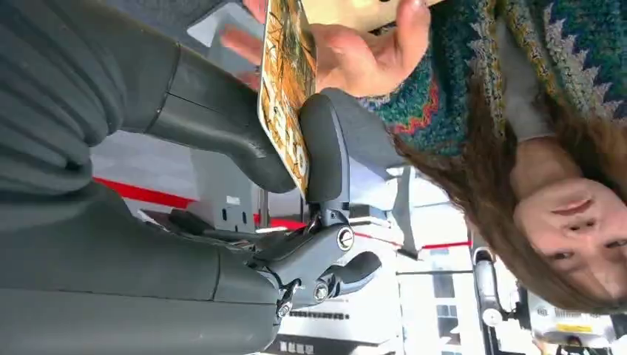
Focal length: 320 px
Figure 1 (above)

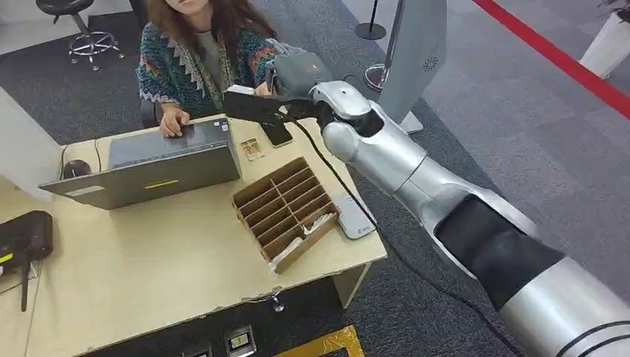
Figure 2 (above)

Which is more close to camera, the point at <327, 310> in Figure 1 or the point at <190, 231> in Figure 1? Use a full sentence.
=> Of the point at <190, 231> in Figure 1 and the point at <327, 310> in Figure 1, the one nearer the lens is the point at <190, 231> in Figure 1.
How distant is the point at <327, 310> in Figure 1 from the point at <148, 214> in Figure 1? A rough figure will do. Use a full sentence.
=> The distance of the point at <148, 214> in Figure 1 from the point at <327, 310> in Figure 1 is about 529 cm.
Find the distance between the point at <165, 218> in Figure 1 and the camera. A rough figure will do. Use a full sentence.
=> From the lens, the point at <165, 218> in Figure 1 is about 117 cm away.
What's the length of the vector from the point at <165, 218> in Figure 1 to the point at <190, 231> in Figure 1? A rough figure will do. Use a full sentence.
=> The real-world distance between the point at <165, 218> in Figure 1 and the point at <190, 231> in Figure 1 is approximately 13 cm.
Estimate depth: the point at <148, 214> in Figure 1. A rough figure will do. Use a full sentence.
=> The range from the camera to the point at <148, 214> in Figure 1 is 117 cm.
